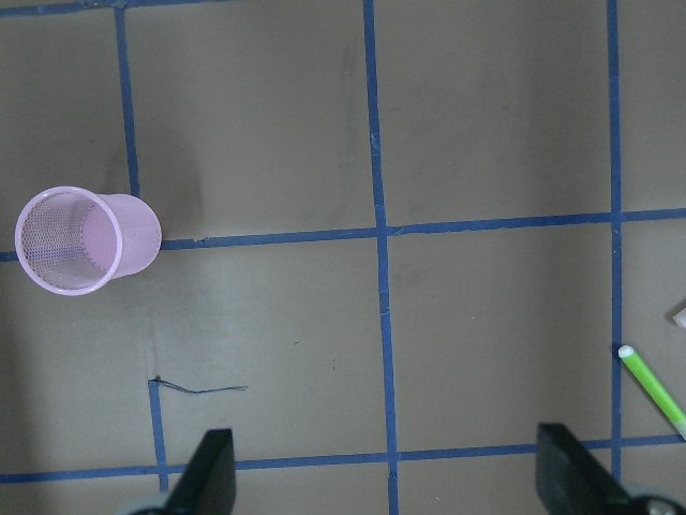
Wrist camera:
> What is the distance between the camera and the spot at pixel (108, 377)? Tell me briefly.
52.1 cm from the camera.
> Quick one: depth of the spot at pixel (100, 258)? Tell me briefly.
Roughly 50.6 cm from the viewpoint.
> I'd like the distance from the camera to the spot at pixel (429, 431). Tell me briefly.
Somewhere near 52.5 cm.
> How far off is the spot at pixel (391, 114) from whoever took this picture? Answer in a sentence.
The spot at pixel (391, 114) sits about 49.4 cm away.
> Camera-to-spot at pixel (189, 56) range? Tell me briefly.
Estimated at 49.0 cm.
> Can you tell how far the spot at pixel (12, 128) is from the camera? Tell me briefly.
49.7 cm, roughly.
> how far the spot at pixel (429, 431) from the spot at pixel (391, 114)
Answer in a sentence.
I get 33.0 cm.
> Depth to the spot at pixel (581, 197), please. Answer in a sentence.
The depth is 50.1 cm.
